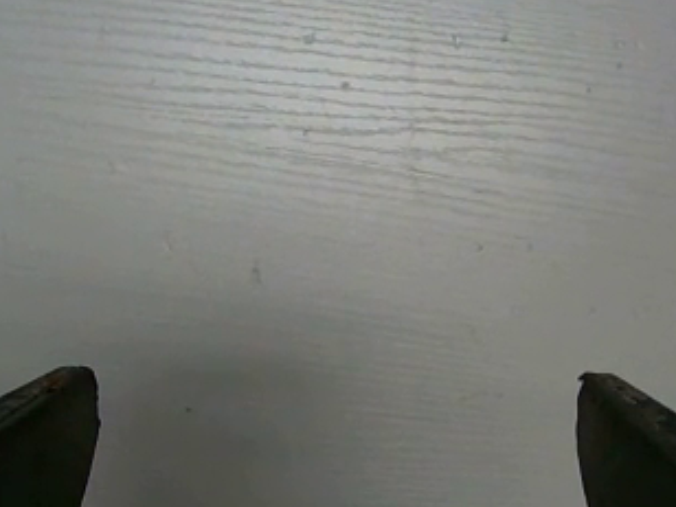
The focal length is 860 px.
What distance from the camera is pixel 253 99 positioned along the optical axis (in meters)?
0.30

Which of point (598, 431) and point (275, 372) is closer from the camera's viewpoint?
point (598, 431)

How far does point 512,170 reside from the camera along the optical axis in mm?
306

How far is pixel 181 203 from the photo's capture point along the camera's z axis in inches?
11.65

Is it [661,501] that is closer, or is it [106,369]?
[661,501]

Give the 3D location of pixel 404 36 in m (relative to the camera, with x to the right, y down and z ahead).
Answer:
(0.023, -0.074, 0.300)

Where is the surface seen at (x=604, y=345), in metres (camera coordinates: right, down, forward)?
(0.099, 0.034, 0.314)

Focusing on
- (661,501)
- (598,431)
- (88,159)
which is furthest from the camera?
(88,159)

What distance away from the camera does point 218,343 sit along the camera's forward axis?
0.30 metres

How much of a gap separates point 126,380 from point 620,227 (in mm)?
184

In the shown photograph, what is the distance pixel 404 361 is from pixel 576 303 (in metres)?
0.07

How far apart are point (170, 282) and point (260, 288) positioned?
0.101 ft

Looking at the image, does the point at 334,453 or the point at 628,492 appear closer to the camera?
the point at 628,492

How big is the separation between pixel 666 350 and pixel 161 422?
0.19 m

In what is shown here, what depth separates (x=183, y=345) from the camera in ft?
0.98

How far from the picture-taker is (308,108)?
0.977 feet

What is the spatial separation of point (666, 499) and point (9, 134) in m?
0.25

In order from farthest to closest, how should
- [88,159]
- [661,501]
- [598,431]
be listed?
[88,159]
[598,431]
[661,501]

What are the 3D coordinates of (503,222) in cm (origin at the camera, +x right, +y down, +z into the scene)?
(5.9, -1.1, 30.7)

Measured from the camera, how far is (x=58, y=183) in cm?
29.2

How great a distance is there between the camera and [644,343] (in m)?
0.32

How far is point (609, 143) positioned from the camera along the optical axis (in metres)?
0.31

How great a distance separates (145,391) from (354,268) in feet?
0.28
